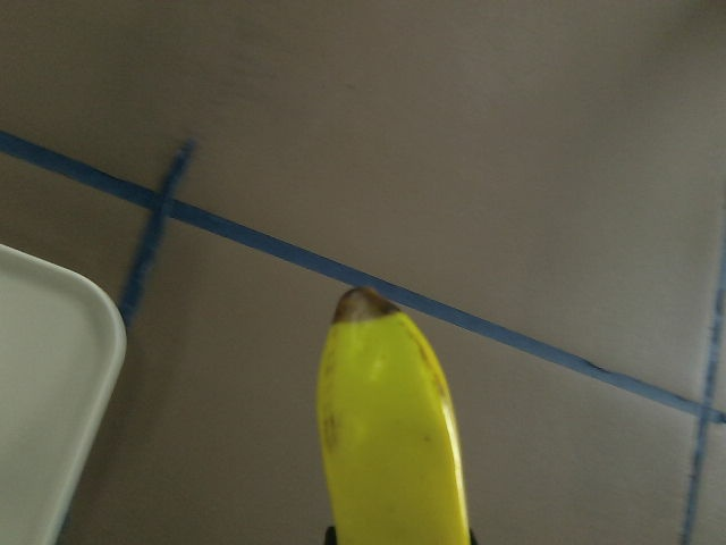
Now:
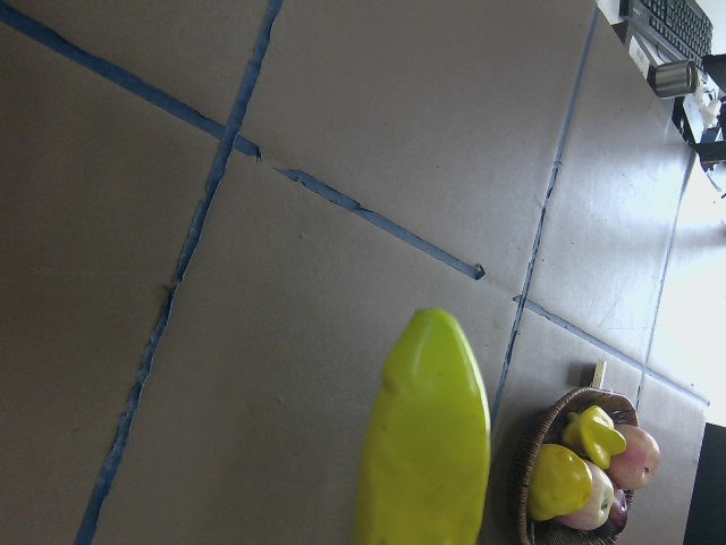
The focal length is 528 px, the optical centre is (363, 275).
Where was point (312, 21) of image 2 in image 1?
[672, 262]
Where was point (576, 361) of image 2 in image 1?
out of view
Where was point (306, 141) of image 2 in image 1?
[673, 369]
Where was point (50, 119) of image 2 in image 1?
[505, 399]
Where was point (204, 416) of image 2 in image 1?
out of view
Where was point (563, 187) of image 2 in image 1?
out of view
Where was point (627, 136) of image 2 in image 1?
out of view
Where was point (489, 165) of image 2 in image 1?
out of view
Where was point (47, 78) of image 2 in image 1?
[503, 368]
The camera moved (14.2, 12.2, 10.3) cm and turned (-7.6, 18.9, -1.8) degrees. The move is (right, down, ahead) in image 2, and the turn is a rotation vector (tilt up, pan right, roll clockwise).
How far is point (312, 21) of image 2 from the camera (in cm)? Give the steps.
In image 1: (672, 262)
Lens distortion: small
Corrected for the turn = (672, 262) rotated by (7.6, -18.9, 1.8) degrees = (473, 203)
Disparity in y = 203 − 21 = 182 px
Pixels from centre = 203 − 275 = -72 px
Depth = (focal length × move down − pixels from centre × move ahead) / disparity = (528 × 12.2 − (-72) × 10.3) / 182 = (6441.6 − (-741.6)) / 182 = 7183.2 / 182 = 39.5 cm
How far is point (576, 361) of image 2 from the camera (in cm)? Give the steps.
In image 1: out of view, so can't triangulate
Depth by eye ≈ 71.3 cm
